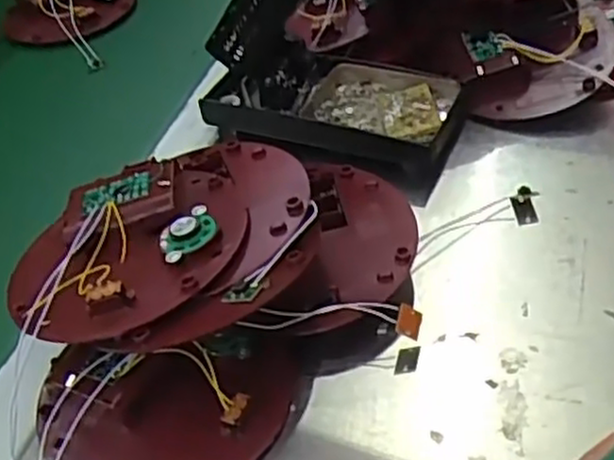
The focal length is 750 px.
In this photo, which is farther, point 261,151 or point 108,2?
point 108,2

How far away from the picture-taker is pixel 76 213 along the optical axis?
0.38m

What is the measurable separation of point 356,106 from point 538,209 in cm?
14.3

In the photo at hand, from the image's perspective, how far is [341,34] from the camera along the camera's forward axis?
0.56 metres

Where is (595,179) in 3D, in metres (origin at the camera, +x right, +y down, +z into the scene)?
(0.174, -0.030, 0.453)

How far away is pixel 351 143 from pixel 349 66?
79 mm

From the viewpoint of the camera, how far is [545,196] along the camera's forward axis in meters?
0.45

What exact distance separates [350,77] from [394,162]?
3.49 inches

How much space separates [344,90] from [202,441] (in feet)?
0.91

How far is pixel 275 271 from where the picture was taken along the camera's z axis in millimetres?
332

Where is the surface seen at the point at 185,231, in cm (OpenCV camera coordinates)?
(-5.7, 0.1, 35.0)

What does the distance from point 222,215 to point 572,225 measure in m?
0.20

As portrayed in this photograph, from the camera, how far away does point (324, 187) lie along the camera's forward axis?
1.454ft

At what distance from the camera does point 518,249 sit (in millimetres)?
423

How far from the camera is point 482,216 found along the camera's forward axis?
0.44 meters

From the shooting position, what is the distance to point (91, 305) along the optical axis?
0.33 meters

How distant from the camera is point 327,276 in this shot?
1.259ft

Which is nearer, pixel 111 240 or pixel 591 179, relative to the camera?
pixel 111 240

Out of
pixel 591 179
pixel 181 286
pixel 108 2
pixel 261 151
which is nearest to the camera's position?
pixel 181 286

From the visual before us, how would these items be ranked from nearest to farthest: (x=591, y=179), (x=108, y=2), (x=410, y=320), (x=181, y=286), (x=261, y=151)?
(x=181, y=286), (x=410, y=320), (x=261, y=151), (x=591, y=179), (x=108, y=2)

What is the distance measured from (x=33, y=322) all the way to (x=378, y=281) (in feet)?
0.55

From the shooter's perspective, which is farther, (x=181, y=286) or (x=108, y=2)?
(x=108, y=2)

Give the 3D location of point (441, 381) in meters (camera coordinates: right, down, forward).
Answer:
(0.066, 0.074, 0.367)
